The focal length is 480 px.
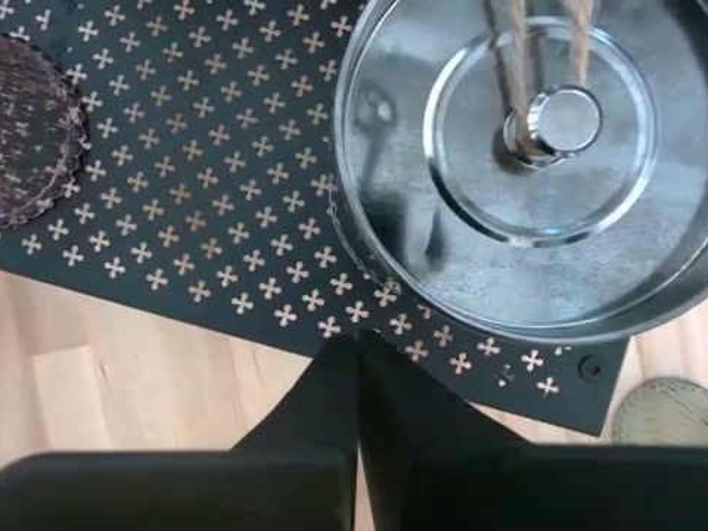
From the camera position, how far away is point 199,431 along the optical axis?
305 mm

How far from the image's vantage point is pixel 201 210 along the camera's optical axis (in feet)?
0.550

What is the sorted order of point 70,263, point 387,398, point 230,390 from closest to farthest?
point 387,398 → point 70,263 → point 230,390

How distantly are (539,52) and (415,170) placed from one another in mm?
29

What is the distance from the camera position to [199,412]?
0.305 m

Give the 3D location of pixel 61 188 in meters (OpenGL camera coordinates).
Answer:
(-0.105, 0.028, -0.162)

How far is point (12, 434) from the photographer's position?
0.979ft

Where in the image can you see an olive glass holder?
[683,413]

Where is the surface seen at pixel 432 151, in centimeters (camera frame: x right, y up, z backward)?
(1.4, 2.1, -8.9)

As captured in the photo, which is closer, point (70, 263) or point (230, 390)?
point (70, 263)

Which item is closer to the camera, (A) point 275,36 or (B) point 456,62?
(B) point 456,62

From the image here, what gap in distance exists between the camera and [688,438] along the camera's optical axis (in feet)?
0.978

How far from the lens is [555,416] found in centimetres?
17.6

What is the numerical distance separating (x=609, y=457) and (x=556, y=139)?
56mm

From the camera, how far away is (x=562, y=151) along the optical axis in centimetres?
8.0

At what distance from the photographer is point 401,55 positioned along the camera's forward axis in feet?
0.288

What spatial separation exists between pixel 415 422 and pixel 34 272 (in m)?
0.160

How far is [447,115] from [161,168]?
0.116m
